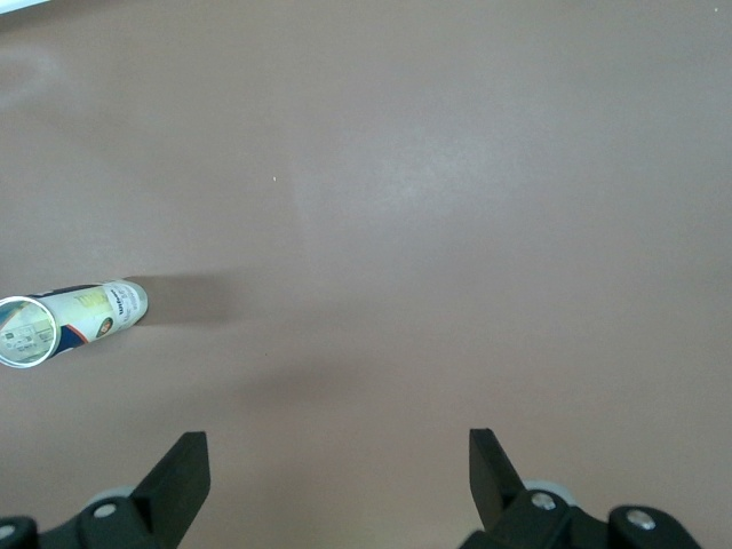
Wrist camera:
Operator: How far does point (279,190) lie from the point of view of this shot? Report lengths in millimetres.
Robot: The range from the camera to point (279,190) is 641 millimetres.
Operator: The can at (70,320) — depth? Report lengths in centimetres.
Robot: Looking through the camera, the can at (70,320) is about 47.1 centimetres away.
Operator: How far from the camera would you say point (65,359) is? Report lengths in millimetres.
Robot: Looking through the camera, point (65,359) is about 664 millimetres away.
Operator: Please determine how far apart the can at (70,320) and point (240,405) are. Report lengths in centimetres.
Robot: The can at (70,320) and point (240,405) are 28.2 centimetres apart.
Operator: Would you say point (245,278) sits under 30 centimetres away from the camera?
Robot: no
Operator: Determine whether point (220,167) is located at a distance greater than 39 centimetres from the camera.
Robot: yes
